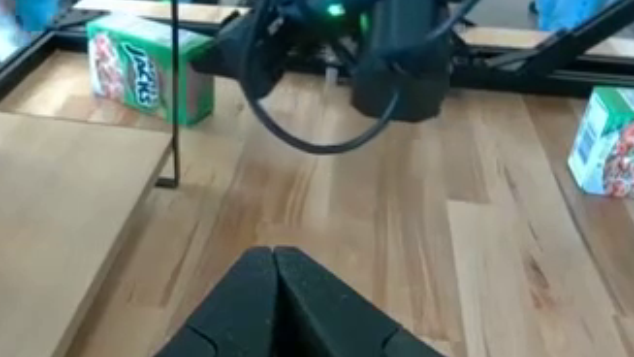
what's the real distance pixel column 150, row 286 to pixel column 295, row 88
[centimetres] -> 30.6 centimetres
Estimate how far from the lens pixel column 218, row 136 is. [centimetres] -> 54.5 centimetres
How much distance lies between pixel column 218, row 136 and pixel column 458, row 210, point to point? [centimetres] -> 20.8 centimetres
Assess if pixel column 458, row 210 is at a larger distance from the camera than pixel column 295, row 88. -> No
Does pixel column 212, row 55 appear closer to the camera than pixel column 150, row 286 in this picture? -> No
